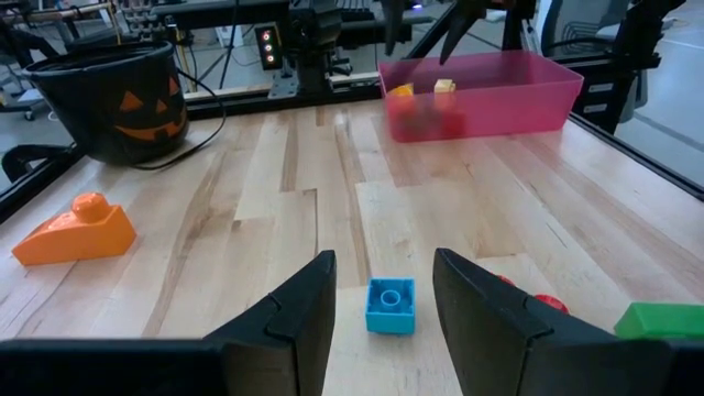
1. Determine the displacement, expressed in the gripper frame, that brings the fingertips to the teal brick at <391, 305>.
1.3 centimeters to the right, 8.9 centimeters down, 10.1 centimeters forward.
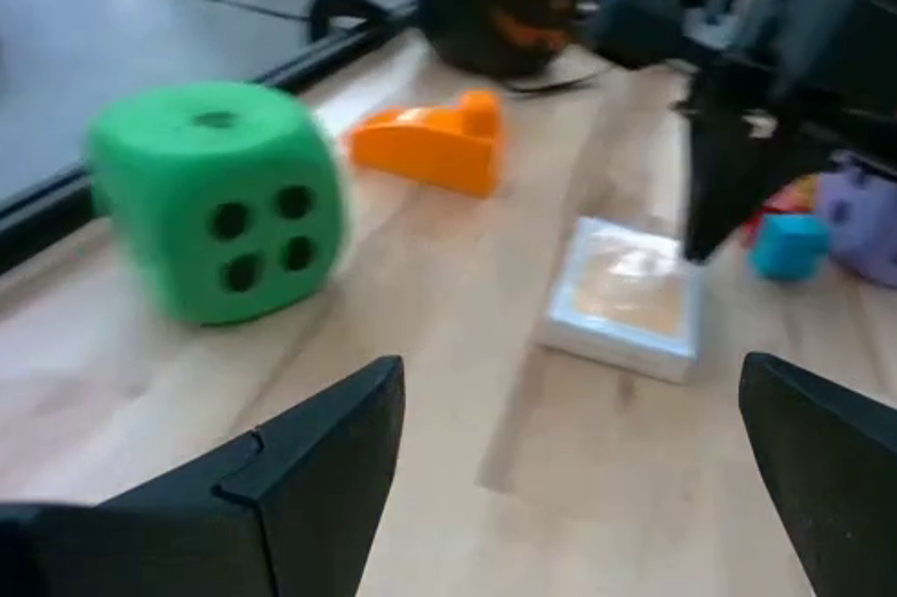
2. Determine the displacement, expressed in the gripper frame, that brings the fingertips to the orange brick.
6.7 centimeters to the left, 1.2 centimeters up, 25.7 centimeters forward.
